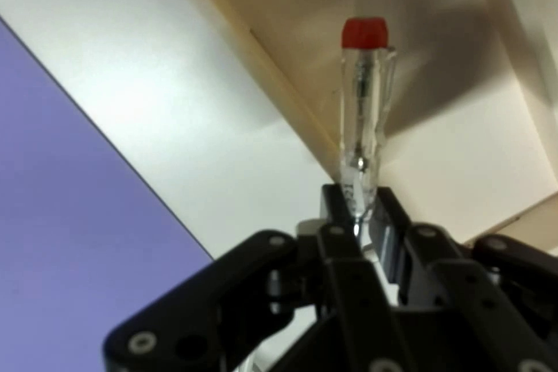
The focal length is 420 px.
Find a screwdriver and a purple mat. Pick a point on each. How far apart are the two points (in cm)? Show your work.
Screwdriver: at (364, 108), depth: about 15.0 cm
Purple mat: at (28, 188), depth: about 19.2 cm
Offset across the image: about 14.8 cm
Depth offset = 19.2 - 15.0 = 4.2 cm
Straight-line distance = sqrt(offset across the image^2 + depth offset^2) = sqrt(14.8^2 + 4.2^2) = 15.4 cm
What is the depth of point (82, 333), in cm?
24.7
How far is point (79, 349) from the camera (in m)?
0.254
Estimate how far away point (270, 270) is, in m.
0.110
